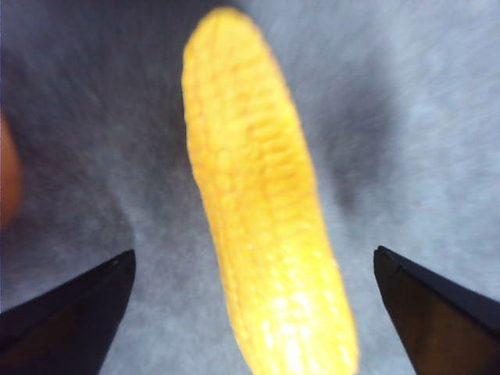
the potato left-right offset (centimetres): 7.0 left
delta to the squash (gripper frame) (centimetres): 0.2 right, 2.7 up and 1.5 back
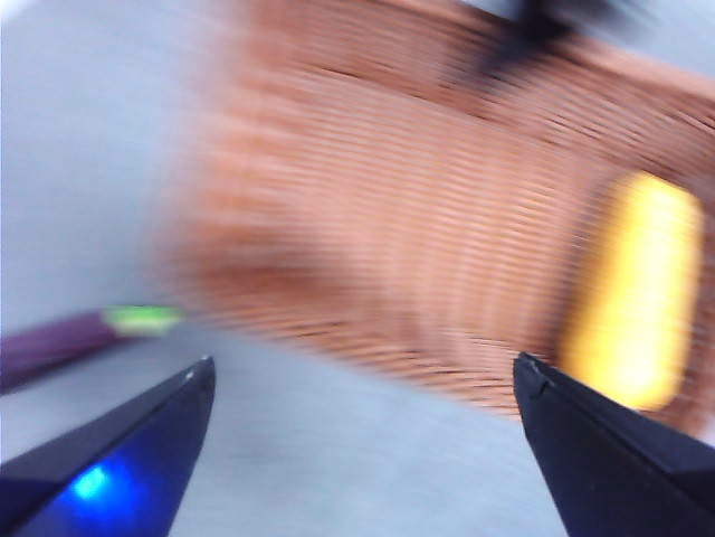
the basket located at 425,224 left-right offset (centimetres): 4.0 right
